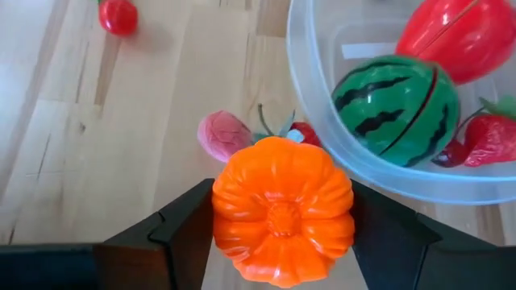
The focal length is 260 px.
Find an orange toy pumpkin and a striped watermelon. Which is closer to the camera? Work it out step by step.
Orange toy pumpkin: pixel (281, 210), depth ≈ 8.8 cm
Striped watermelon: pixel (396, 101), depth ≈ 11.6 cm
Comparison: 8.8 < 11.6
Closer: orange toy pumpkin
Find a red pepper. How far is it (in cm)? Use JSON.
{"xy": [462, 39], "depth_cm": 14.1}
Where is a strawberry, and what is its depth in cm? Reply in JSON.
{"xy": [490, 134], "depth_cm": 15.4}
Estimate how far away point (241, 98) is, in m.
0.177
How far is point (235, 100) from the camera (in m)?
0.176
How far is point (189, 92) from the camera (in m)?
0.175
